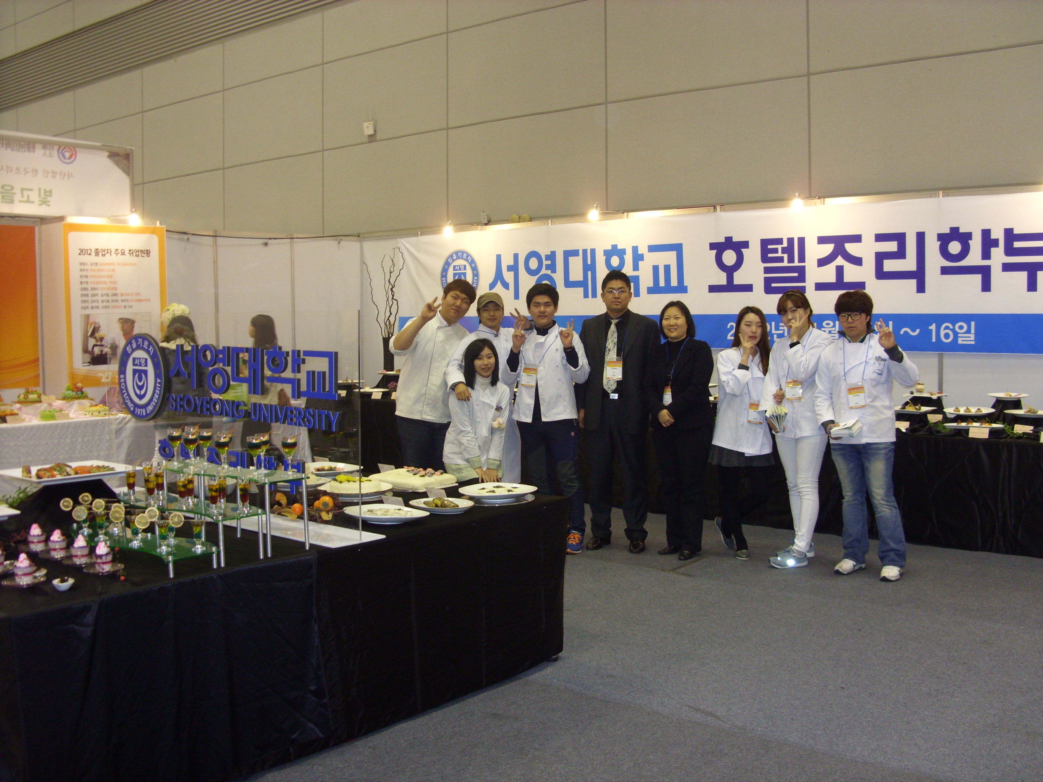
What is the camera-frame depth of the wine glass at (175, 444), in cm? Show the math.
Edges: (175, 428), (173, 456)
Real size across the view ≈ 10.5 cm
Size in the image = √((175 − 173)² + (456 − 428)²) = 28 px
Focal length ≈ 1140 px
Depth = focal length × real size ÷ size in the image = 1140 × 10.5 ÷ 28 = 427.5 cm
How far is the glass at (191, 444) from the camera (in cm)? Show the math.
Edges: (191, 426), (190, 459)
Real size across the view ≈ 12.2 cm
Size in the image = √((191 − 190)² + (459 − 426)²) = 33 px
Depth = focal length × real size ÷ size in the image = 1140 × 12.2 ÷ 33 = 421.5 cm
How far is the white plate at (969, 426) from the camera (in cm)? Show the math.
Edges: (943, 426), (1004, 426)
Real size across the view ≈ 39.4 cm
Size in the image = 1004 − 943 = 61 px
Depth = focal length × real size ÷ size in the image = 1140 × 39.4 ÷ 61 = 736.3 cm
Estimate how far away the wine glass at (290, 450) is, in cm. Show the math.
Edges: (287, 436), (287, 469)
Real size across the view ≈ 11.6 cm
Size in the image = 469 − 436 = 33 px
Depth = focal length × real size ÷ size in the image = 1140 × 11.6 ÷ 33 = 400.7 cm
